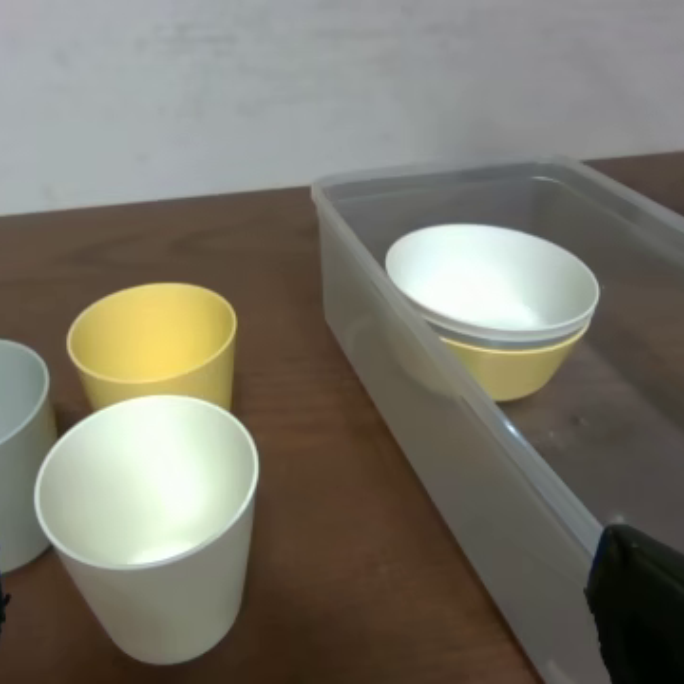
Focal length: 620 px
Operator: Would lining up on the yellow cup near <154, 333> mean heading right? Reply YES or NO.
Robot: NO.
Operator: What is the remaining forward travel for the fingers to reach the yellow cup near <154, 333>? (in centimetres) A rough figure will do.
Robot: 22 cm.
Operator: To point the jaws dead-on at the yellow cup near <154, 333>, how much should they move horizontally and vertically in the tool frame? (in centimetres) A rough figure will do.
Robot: 7 cm to the left and 6 cm down.
